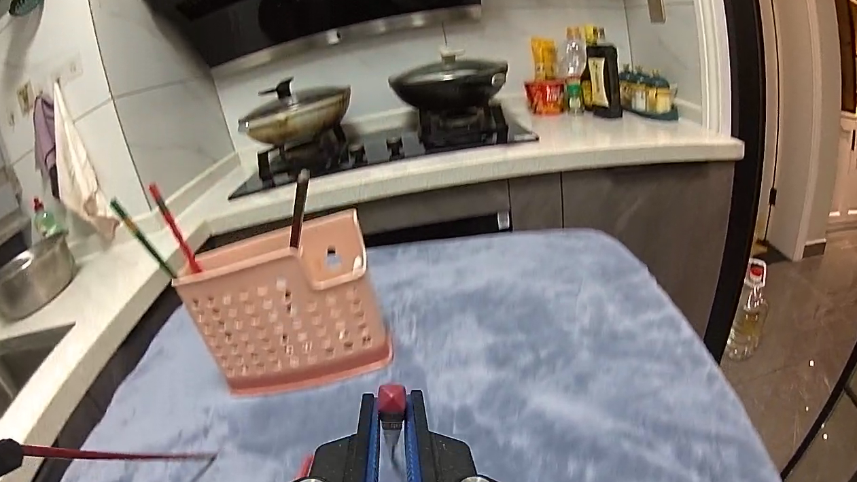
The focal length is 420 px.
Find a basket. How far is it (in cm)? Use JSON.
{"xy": [283, 317], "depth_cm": 38.2}
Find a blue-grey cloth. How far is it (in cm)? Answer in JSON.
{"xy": [544, 348], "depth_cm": 37.7}
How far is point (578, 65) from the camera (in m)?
1.08
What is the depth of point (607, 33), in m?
1.08
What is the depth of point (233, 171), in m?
1.30
